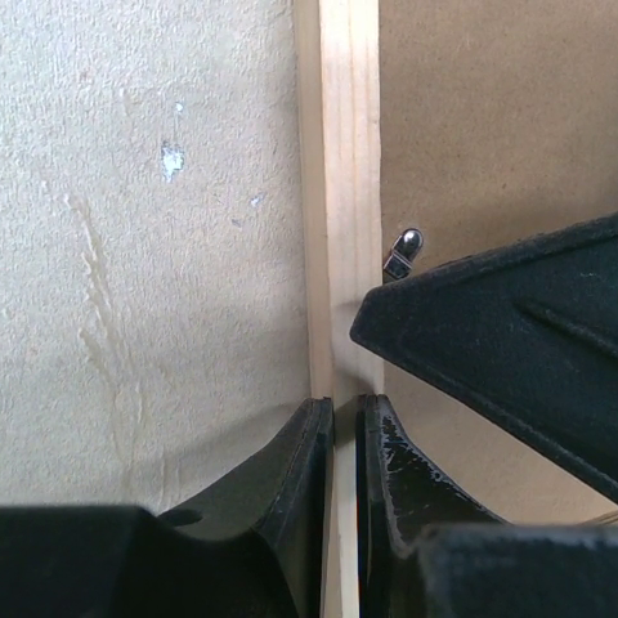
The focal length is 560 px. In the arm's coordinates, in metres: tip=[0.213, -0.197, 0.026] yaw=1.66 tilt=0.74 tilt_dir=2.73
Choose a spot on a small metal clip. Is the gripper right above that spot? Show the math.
Small metal clip: at (404, 250)
Spot straight below the gripper: (325, 385)
Gap right in the picture ≈ 0.022 m
Gap up in the picture ≈ 0.040 m
Picture right, in the arm's axes = (cos(yaw), sin(yaw)) = (cos(1.66), sin(1.66)) = (-0.089, 0.996)
Picture up, in the arm's axes = (-sin(yaw), cos(yaw)) = (-0.996, -0.089)
Move = gap right · picture right + gap up · picture up = 0.022 · (-0.089, 0.996) + 0.040 · (-0.996, -0.089) = (-0.042, 0.018) m
Goal = tip + move = (0.213, -0.197) + (-0.042, 0.018) = (0.171, -0.179) m
Distance to move = √((-0.042)² + 0.018²) = 0.046 m
Lined up (within 0.02 m)? 0.046 ≥ 0.02, so no
